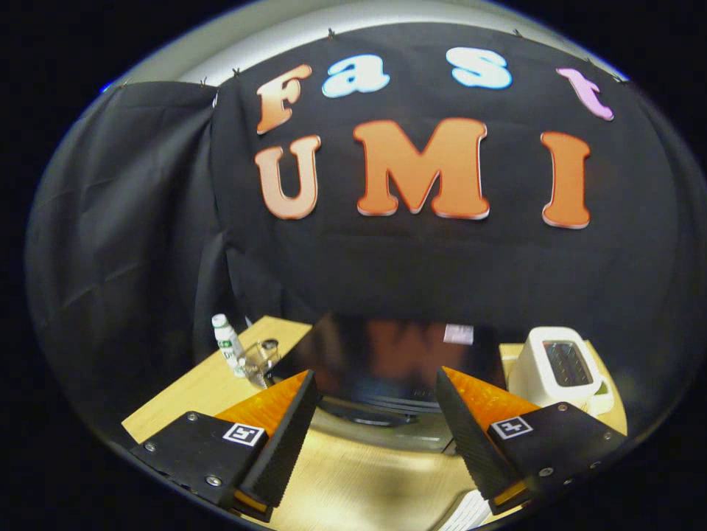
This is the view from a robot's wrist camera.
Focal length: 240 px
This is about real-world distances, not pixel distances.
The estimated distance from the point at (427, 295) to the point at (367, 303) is 18.8 cm.
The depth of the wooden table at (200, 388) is 40.4 cm.
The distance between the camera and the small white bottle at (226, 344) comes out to 42.6 cm.
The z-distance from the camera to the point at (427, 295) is 63.0 cm.
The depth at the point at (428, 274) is 61.4 cm.
